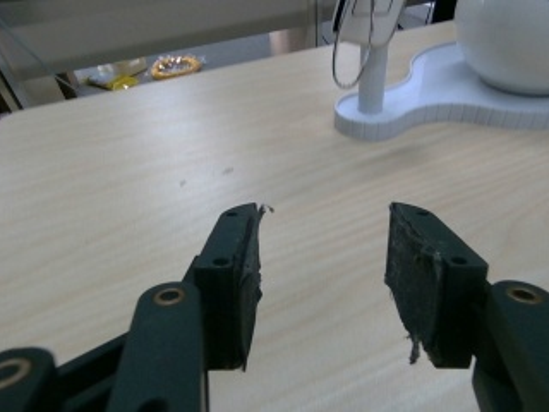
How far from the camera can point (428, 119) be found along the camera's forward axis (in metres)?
0.300

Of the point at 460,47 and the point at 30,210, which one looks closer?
the point at 30,210

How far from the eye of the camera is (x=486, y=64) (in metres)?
0.291

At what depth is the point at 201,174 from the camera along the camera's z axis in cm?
27.7

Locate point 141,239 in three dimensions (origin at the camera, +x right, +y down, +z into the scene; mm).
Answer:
(-81, 20, 231)

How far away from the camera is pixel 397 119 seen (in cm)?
28.5

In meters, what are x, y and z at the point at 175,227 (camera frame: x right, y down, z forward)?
(-0.061, 0.013, 0.236)

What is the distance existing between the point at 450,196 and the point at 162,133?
0.786 ft

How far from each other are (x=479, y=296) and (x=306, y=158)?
0.709ft

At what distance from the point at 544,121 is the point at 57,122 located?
42.7 centimetres

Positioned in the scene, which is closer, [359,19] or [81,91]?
[359,19]

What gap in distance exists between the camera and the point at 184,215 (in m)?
0.243

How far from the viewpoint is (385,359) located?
6.22 inches

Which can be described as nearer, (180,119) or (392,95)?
(392,95)

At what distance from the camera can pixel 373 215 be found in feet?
0.739

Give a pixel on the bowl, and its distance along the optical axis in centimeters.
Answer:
(539, 47), 25.2 centimeters

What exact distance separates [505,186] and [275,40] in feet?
7.183

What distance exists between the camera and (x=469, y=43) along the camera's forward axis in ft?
0.968
